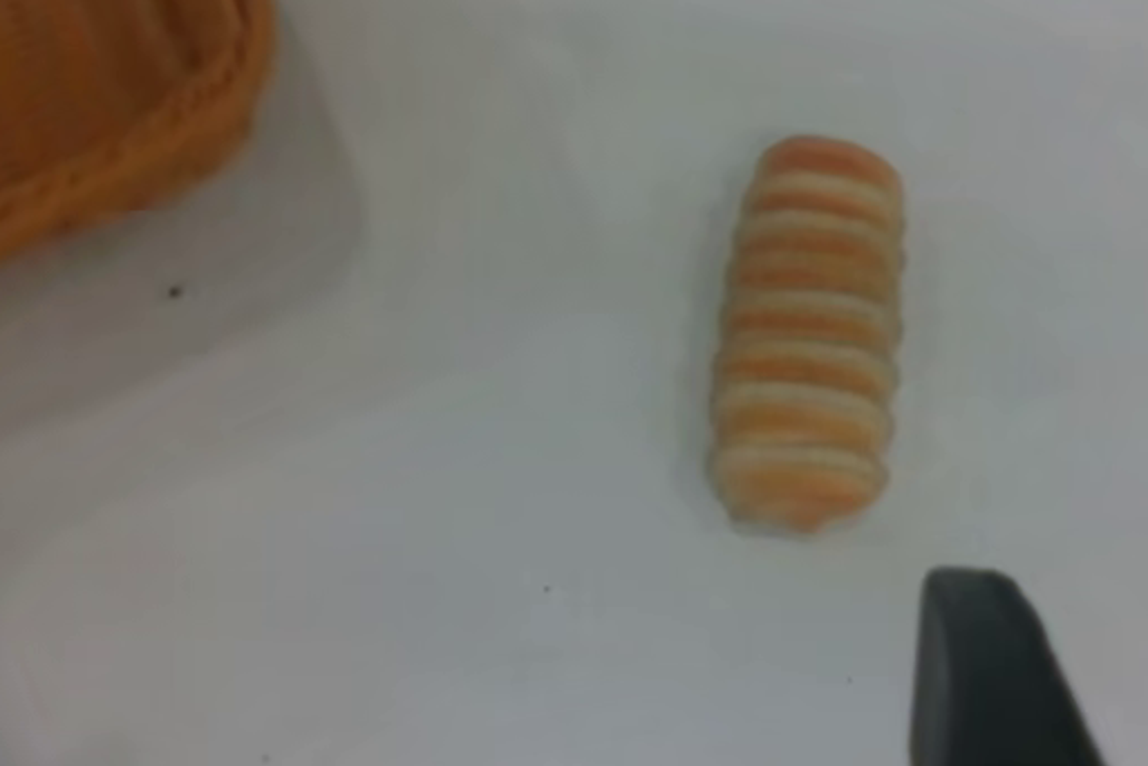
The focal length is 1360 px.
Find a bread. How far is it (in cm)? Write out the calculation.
Pixel: (804, 375)
Endpoints: (791, 528), (827, 140)
Span in the image = √((827 - 791)² + (528 - 140)²) = 390 px
True span ≈ 14.2 cm
Distance from the camera = focal length · true span / span in the image = 1360 · 14.2 / 390 = 49.5 cm
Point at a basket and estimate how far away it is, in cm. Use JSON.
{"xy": [97, 16], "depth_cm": 50.9}
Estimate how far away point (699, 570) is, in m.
0.467
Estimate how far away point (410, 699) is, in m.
0.447
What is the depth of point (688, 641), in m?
0.457
